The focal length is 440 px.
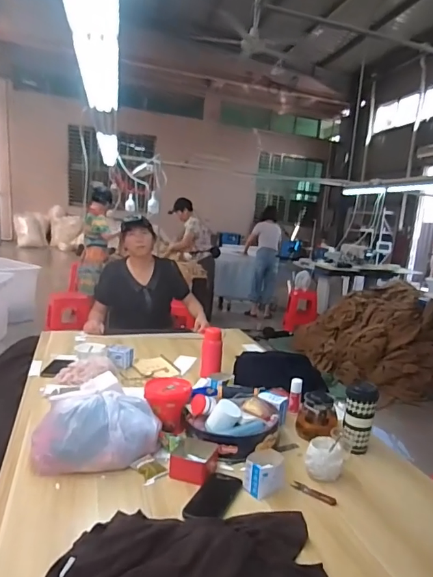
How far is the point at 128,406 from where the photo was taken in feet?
3.648

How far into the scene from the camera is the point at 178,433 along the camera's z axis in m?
1.216

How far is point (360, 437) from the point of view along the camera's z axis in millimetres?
1174

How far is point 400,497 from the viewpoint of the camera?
3.258 ft

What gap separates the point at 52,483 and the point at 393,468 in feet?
2.791

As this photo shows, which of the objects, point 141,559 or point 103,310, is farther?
point 103,310

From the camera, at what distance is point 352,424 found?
1174 mm

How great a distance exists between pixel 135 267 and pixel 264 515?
6.063 feet

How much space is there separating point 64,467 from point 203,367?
0.788 m

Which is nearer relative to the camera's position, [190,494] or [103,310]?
[190,494]

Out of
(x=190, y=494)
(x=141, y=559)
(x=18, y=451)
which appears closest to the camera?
(x=141, y=559)

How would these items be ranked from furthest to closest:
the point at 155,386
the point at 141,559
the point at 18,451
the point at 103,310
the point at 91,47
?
1. the point at 103,310
2. the point at 91,47
3. the point at 155,386
4. the point at 18,451
5. the point at 141,559

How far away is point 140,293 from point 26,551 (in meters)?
1.819

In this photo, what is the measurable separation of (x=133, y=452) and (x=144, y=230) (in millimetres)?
1611

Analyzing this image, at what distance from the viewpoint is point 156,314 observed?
260.6 cm

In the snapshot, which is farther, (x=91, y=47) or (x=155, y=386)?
(x=91, y=47)

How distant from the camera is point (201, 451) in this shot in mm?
1094

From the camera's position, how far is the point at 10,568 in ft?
2.435

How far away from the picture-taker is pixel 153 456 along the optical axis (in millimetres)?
1107

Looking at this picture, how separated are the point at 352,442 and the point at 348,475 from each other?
0.165m

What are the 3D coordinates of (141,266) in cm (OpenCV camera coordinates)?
(-40.4, -9.2, 254.9)

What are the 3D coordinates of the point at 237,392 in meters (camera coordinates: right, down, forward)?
(0.069, 0.319, 1.252)

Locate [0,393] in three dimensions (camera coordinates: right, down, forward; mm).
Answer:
(-1127, 589, 2418)
